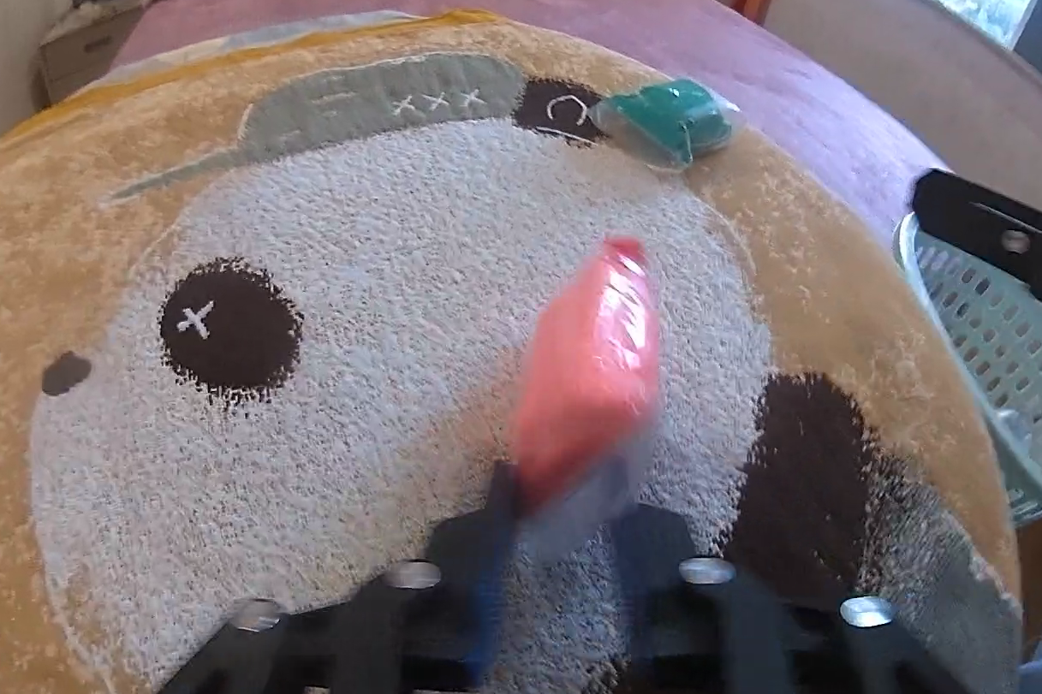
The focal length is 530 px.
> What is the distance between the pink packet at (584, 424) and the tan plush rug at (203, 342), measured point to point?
I get 4.6 inches.
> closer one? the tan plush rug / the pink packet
The pink packet is in front.
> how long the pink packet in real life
Approximately 3.2 inches.
